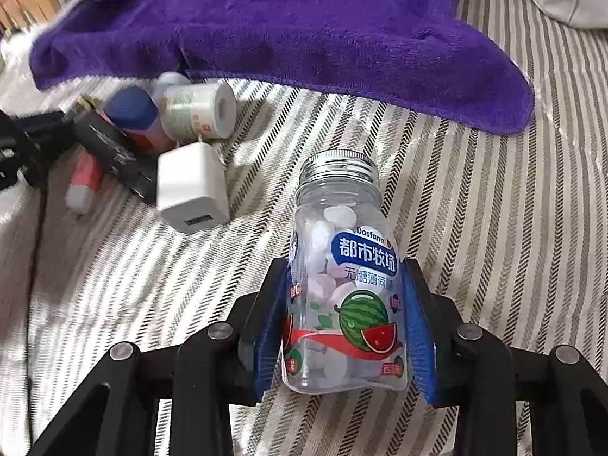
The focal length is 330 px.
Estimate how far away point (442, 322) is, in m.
0.08
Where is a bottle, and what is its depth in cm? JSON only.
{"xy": [345, 338], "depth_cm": 8.6}
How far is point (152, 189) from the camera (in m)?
0.14
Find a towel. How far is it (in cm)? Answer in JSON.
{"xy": [276, 2], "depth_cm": 21.7}
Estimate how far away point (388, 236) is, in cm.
10.9
